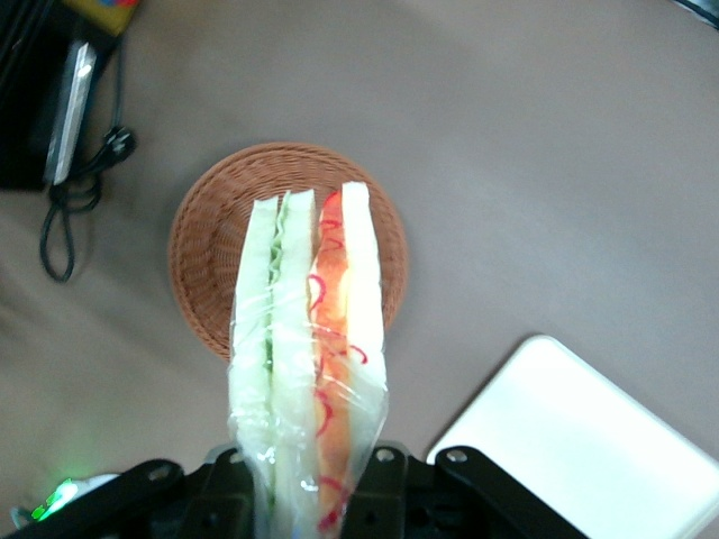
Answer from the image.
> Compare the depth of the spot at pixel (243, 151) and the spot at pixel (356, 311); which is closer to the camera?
Closer: the spot at pixel (356, 311)
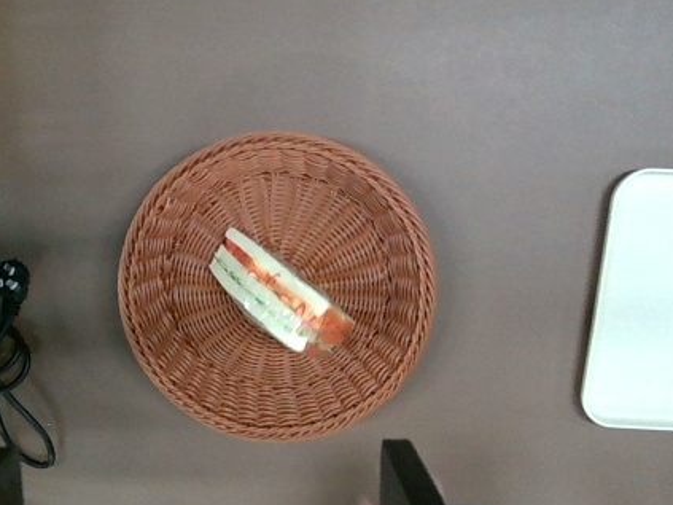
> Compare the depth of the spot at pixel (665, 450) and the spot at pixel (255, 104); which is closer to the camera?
Closer: the spot at pixel (255, 104)
